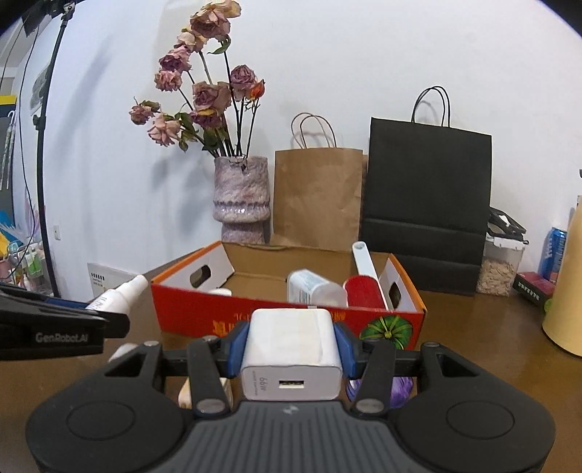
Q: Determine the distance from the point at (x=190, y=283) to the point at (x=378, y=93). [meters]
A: Best guess: 0.561m.
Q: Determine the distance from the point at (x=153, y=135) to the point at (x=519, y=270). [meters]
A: Best guess: 0.917m.
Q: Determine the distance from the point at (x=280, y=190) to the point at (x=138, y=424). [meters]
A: Best guess: 0.601m.
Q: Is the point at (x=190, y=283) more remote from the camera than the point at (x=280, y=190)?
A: no
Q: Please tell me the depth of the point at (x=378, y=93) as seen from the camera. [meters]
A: Somewhere near 0.510m.
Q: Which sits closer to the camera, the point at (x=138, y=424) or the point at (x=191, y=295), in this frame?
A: Pretty sure it's the point at (x=138, y=424).
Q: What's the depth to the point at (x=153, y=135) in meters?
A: Approximately 0.463m.
